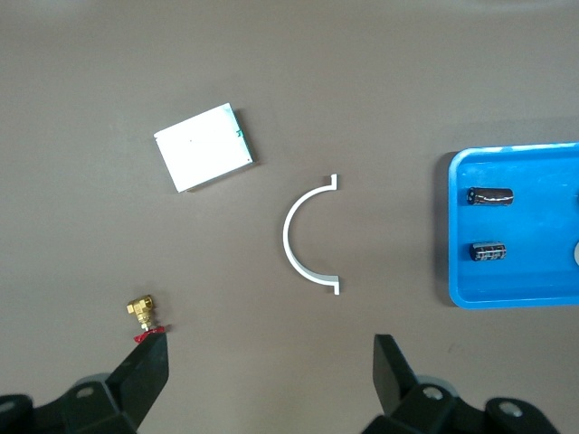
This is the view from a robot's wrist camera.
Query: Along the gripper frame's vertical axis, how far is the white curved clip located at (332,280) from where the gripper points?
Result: 2.9in down
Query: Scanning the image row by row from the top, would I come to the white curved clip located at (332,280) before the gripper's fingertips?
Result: Yes
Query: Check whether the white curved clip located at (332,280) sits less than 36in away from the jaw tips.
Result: Yes
